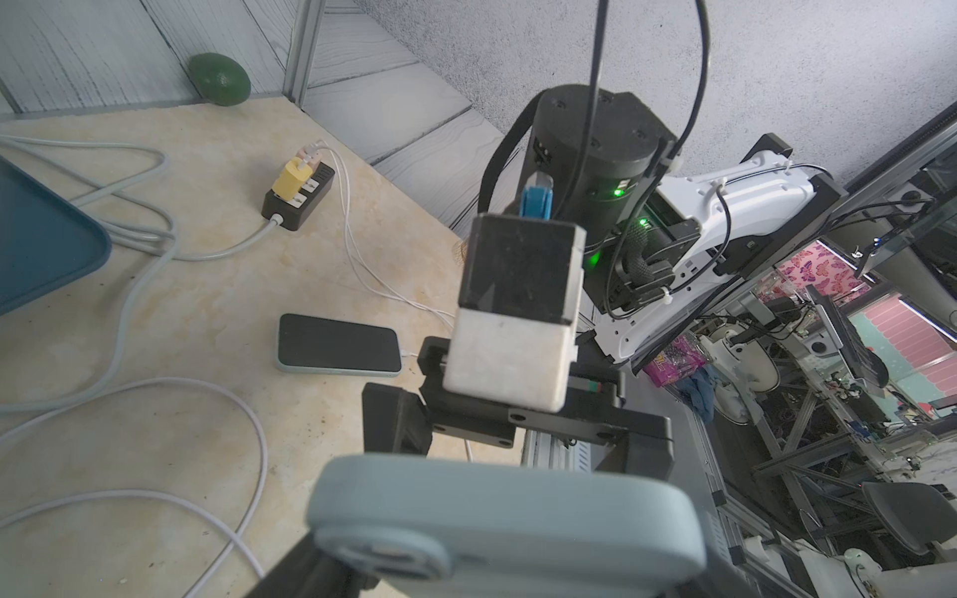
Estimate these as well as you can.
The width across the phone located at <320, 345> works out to 7 cm.
